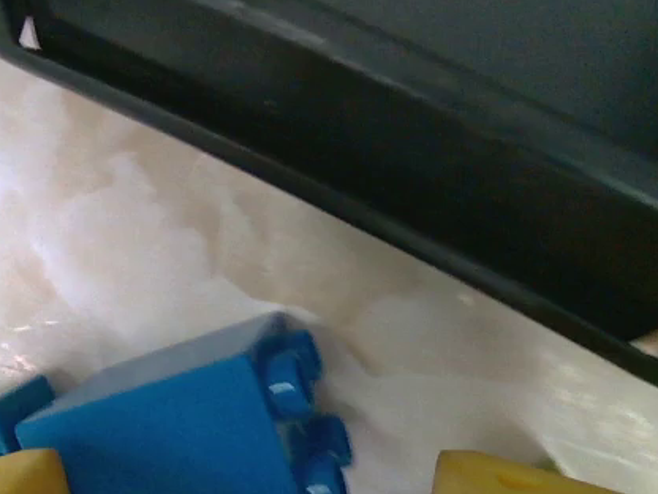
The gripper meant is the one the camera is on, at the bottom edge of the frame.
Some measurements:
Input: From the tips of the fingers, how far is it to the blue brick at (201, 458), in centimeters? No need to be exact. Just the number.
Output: 1
